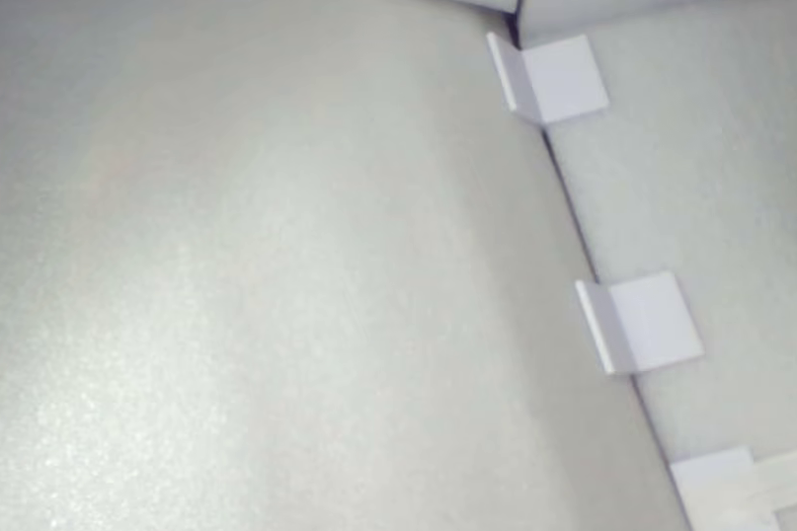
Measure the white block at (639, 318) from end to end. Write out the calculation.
Real span ~ 7.7 cm
Endpoints: (627, 282), (656, 369)
Span in the image = sqrt((656 - 627)**2 + (369 - 282)**2) = 92 px
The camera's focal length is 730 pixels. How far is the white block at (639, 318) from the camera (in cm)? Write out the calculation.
Distance from the camera = focal length * real span / span in the image = 730 * 7.7 / 92 = 61.1 cm
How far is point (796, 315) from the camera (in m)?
0.619
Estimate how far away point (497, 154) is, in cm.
59.5
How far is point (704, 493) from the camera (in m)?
0.570
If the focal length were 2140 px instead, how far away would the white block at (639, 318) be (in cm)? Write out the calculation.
Distance from the camera = focal length * real span / span in the image = 2140 * 7.7 / 92 = 179.1 cm
